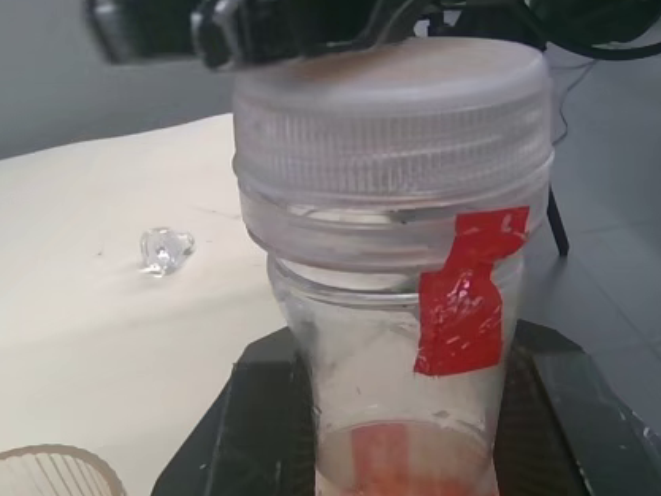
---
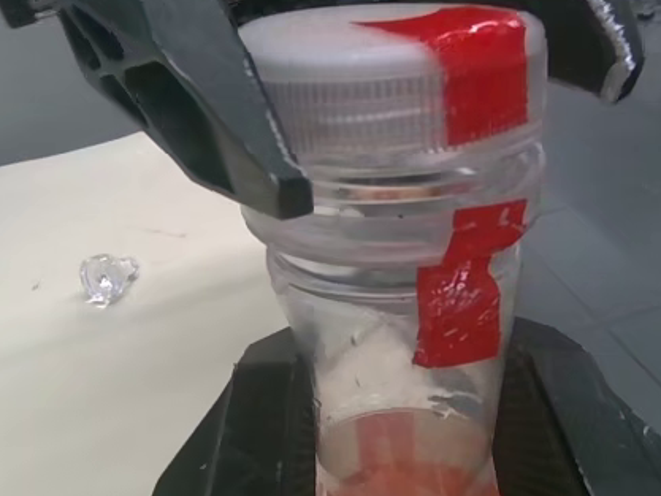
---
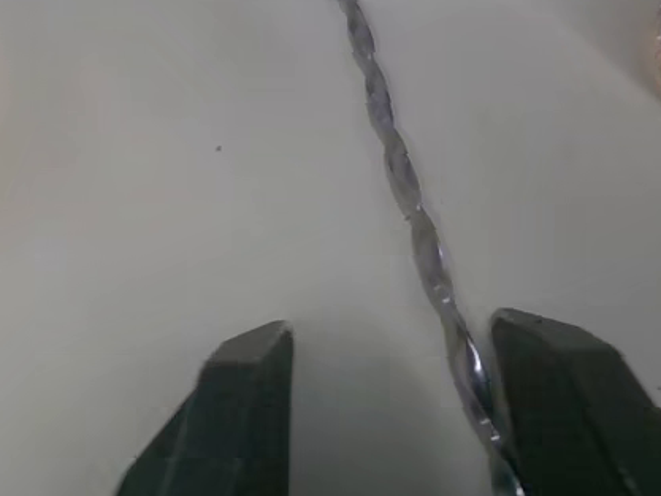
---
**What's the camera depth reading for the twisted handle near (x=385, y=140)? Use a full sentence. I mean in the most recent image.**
From where the picture was taken, the twisted handle near (x=385, y=140) is about 13 centimeters away.

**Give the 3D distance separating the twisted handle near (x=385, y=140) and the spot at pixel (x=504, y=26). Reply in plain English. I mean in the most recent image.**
Straight-line distance, the twisted handle near (x=385, y=140) to the spot at pixel (x=504, y=26): 5 centimeters.

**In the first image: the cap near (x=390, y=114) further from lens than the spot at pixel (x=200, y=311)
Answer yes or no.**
no

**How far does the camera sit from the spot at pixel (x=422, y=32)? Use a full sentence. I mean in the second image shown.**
The camera's distance to the spot at pixel (x=422, y=32) comes out to 6 centimeters.

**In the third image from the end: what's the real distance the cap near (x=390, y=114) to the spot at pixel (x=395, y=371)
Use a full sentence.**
The 3D distance between the cap near (x=390, y=114) and the spot at pixel (x=395, y=371) comes to 3 centimeters.

